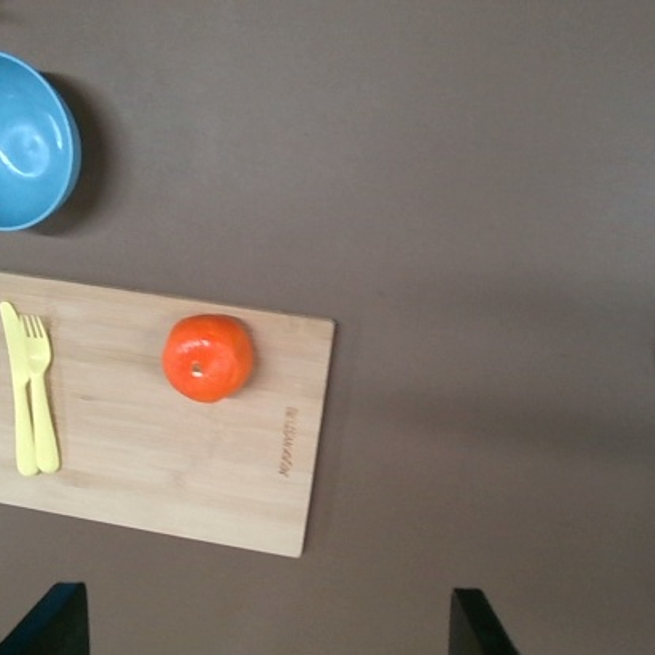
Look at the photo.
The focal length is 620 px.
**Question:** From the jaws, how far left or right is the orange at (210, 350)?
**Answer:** Close to 70 millimeters to the left.

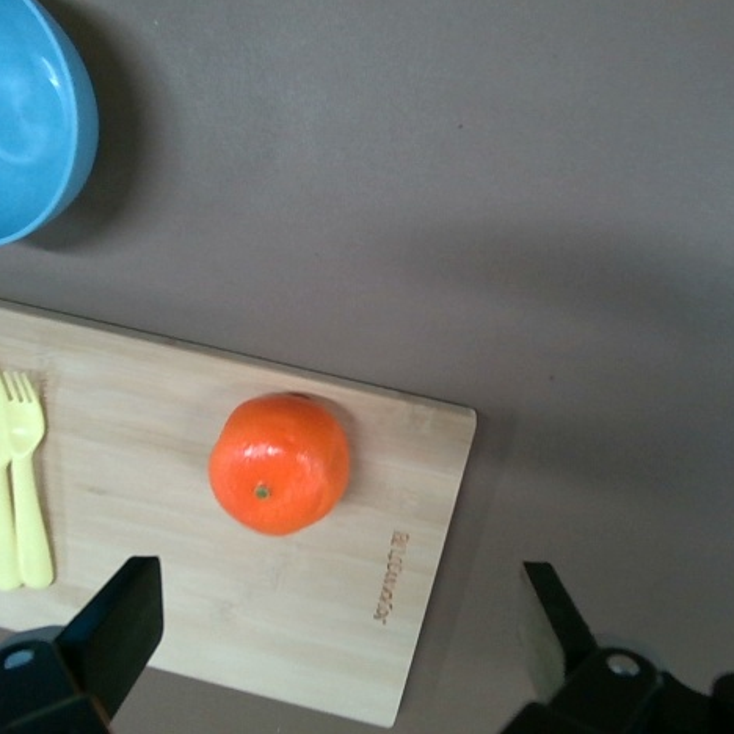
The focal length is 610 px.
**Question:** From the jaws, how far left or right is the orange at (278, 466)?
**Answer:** Close to 41 millimeters to the left.

